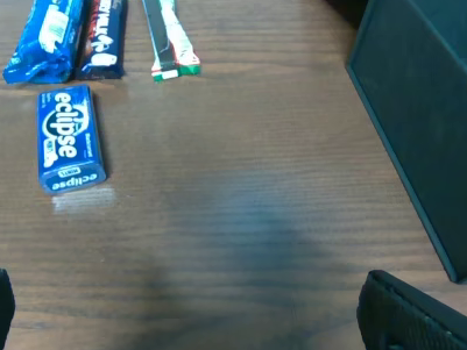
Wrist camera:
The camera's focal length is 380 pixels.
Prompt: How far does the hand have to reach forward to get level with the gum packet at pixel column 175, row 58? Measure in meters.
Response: Approximately 0.237 meters.

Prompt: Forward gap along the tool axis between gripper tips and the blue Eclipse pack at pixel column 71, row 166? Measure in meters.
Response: Approximately 0.136 meters.

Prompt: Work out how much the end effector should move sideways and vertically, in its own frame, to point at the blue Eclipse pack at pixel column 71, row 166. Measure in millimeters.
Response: Left 68 millimeters / down 36 millimeters.

